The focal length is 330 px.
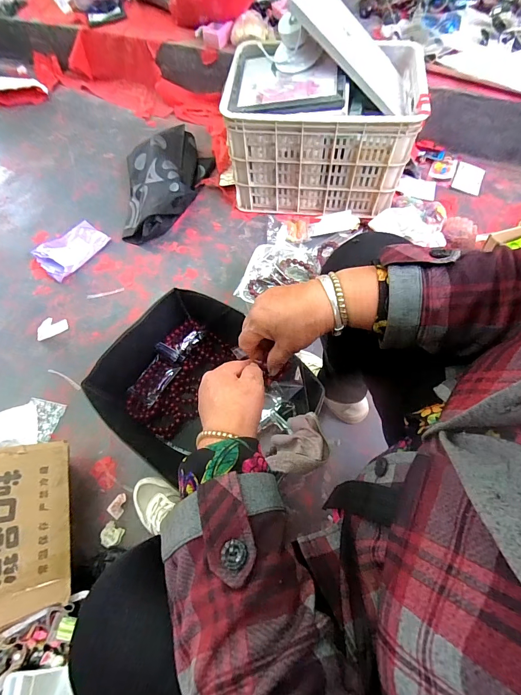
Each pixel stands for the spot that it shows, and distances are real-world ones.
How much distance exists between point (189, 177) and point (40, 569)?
1165mm

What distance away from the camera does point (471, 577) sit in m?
0.163

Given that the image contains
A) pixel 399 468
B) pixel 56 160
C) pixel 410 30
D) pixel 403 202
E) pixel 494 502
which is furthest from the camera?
pixel 56 160

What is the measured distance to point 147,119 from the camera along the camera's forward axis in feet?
4.551

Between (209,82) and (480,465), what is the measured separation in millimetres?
1649

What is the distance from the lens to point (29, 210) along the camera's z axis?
3.866 feet

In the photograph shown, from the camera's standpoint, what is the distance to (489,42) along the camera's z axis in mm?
1077

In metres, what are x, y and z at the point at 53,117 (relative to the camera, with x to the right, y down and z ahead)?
(-0.917, -1.017, 1.460)

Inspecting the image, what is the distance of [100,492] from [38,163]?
4.308 feet

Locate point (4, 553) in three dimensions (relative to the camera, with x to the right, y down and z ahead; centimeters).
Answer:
(-41.5, 33.4, 53.5)

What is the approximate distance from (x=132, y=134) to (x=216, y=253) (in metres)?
0.765

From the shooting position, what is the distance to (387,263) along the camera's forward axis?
1.009 ft

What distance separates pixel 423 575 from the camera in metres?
0.183

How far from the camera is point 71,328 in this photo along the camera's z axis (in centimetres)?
93.4

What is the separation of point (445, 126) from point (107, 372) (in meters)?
1.266

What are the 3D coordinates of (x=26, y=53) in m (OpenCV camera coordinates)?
(-1.139, -1.432, 1.608)

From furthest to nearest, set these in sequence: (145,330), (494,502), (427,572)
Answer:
(145,330) > (427,572) > (494,502)

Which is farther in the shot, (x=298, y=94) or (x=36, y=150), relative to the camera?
(x=36, y=150)

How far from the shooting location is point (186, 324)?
82.1cm

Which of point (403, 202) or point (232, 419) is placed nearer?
point (232, 419)

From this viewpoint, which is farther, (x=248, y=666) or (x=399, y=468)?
(x=399, y=468)

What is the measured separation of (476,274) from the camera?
0.972ft

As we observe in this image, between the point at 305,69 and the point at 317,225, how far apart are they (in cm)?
38.4
